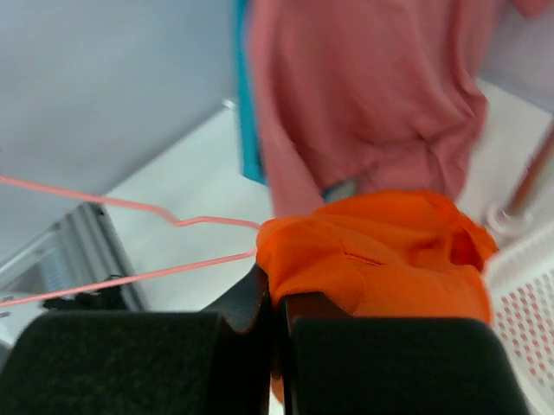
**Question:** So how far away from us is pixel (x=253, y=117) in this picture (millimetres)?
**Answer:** Around 357 millimetres

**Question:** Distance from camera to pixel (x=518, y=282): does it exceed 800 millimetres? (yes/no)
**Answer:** No

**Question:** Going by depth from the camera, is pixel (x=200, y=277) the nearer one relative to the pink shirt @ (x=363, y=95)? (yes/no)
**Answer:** No

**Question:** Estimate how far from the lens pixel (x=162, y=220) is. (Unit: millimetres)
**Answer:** Around 628 millimetres

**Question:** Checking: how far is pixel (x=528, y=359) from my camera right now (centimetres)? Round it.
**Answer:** Around 38 centimetres

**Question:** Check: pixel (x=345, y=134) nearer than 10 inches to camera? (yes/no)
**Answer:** No

